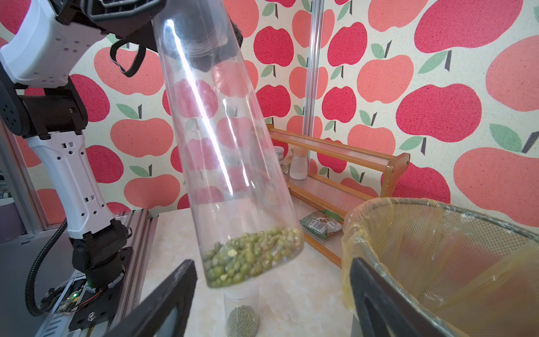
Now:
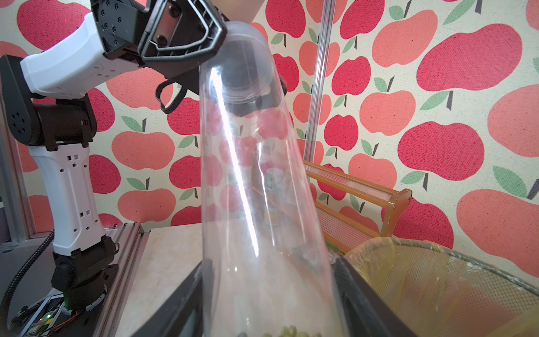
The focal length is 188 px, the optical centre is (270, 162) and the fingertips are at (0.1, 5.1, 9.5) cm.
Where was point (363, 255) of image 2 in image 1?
[363, 213]
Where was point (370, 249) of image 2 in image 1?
[370, 208]
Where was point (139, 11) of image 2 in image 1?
out of view
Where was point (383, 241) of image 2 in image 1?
[382, 201]
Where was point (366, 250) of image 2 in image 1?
[366, 209]
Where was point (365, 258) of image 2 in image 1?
[365, 216]
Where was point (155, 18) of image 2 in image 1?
out of view
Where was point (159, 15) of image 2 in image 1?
out of view
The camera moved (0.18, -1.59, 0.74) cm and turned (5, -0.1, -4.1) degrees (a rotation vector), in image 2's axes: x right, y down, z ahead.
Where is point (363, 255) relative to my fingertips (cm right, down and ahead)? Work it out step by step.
In image 1: (363, 213)
Lens distortion: small, but non-square pixels can throw off triangulation
Depth by eye ~ 25.5 cm
Right of the camera ~ 12.5 cm
Down from the camera ~ 11.7 cm
From the fingertips = (right, down, depth) - fingertips = (12.5, 11.7, 25.5) - (0.1, 5.1, 9.5) = (12.4, 6.6, 16.0) cm
Is that point where the fingertips would close? no
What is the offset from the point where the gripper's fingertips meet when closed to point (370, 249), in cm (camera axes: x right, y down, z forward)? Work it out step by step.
In image 1: (370, 208)
Lens distortion: small, but non-square pixels can throw off triangulation
Depth by eye ~ 27.2 cm
Right of the camera ~ 14.5 cm
Down from the camera ~ 11.7 cm
From the fingertips = (right, down, depth) - fingertips = (14.5, 11.7, 27.2) - (0.1, 5.1, 9.5) = (14.4, 6.6, 17.7) cm
Is that point where the fingertips would close? no
